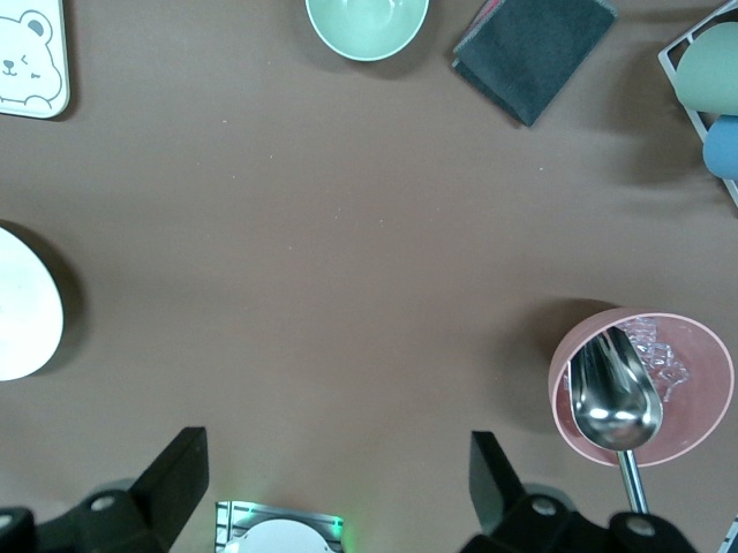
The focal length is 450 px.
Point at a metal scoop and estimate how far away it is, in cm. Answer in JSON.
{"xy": [616, 402], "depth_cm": 52.0}
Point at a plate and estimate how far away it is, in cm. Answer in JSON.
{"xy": [31, 316], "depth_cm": 58.9}
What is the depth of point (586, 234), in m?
0.541
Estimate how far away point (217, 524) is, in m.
0.699
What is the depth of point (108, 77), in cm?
50.8
